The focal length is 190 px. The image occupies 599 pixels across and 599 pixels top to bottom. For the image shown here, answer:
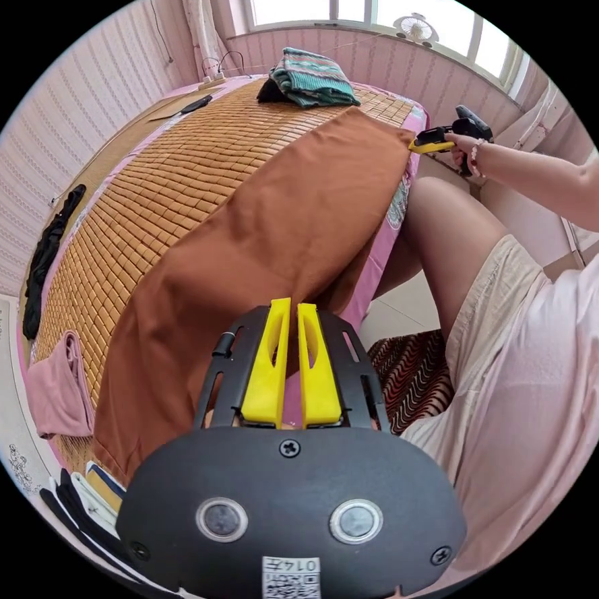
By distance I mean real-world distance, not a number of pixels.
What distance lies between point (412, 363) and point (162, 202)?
2.343 feet

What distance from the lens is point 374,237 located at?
1.014 feet

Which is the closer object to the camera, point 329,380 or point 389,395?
point 329,380

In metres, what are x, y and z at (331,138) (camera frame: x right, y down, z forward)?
(0.076, -0.373, 0.342)

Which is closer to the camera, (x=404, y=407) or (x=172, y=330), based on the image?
(x=172, y=330)

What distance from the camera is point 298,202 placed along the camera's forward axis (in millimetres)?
298

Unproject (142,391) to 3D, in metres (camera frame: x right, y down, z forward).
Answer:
(-0.227, 0.133, 0.198)

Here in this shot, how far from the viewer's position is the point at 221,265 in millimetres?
266

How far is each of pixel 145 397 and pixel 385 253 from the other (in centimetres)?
46.1

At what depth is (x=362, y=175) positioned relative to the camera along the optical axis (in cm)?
31.4

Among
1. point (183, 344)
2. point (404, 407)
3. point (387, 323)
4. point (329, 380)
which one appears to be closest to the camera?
point (329, 380)

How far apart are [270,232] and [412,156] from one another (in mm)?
475

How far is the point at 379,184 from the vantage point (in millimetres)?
314

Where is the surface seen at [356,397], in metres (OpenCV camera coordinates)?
(0.022, 0.038, 0.066)

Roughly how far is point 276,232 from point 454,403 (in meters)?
0.366

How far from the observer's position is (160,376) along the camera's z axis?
0.208 meters

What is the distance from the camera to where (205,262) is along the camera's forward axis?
26.5 centimetres

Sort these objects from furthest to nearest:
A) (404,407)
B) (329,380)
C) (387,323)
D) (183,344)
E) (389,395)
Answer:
(387,323) → (389,395) → (404,407) → (183,344) → (329,380)

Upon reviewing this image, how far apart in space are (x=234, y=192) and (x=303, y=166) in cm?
14.2

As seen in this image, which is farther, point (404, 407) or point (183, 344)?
point (404, 407)

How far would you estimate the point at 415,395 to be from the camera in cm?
30.6

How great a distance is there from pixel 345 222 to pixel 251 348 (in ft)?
0.890

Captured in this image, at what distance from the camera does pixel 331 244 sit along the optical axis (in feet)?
0.919
